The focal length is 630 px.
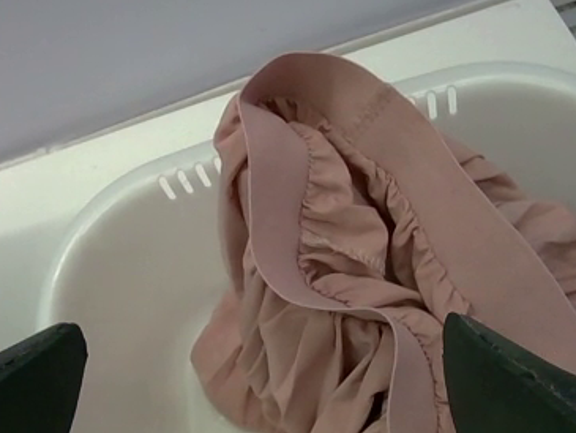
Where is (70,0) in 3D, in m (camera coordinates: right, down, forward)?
(-0.176, -0.174, 0.511)

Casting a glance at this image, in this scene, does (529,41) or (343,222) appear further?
(529,41)

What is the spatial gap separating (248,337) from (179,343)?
140mm

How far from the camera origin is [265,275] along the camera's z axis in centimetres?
27.5

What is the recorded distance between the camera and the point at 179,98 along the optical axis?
24.30 inches

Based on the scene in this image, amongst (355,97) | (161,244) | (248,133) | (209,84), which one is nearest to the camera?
(248,133)

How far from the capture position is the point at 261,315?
31.1 cm

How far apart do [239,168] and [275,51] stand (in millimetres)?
313

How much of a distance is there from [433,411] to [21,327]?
1.244ft

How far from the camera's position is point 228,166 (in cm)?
31.6

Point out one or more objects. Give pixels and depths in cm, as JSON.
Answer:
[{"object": "skirt", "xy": [406, 345], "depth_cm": 27.0}]

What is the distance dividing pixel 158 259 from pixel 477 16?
37.6cm

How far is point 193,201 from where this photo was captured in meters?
0.386

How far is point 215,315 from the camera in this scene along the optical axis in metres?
0.451

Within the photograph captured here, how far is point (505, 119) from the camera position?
0.360 metres

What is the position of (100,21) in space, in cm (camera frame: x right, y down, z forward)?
(-15.8, -16.3, 53.1)

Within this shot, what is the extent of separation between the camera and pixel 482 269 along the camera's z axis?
287mm

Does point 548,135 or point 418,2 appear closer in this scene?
point 548,135
